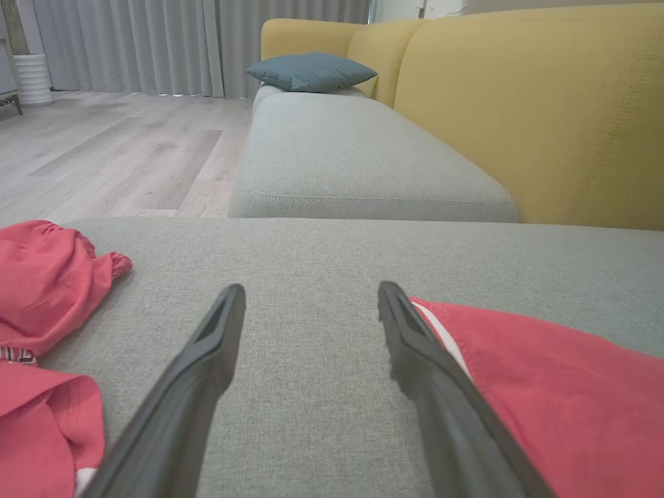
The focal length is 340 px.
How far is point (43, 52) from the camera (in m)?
3.036
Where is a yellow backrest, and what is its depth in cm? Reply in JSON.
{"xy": [558, 104], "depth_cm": 61.0}
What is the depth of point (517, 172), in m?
0.707
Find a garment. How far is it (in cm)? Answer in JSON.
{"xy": [558, 402], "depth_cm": 17.6}
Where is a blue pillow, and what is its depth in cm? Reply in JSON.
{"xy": [310, 70], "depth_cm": 153.4}
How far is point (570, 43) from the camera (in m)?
0.593
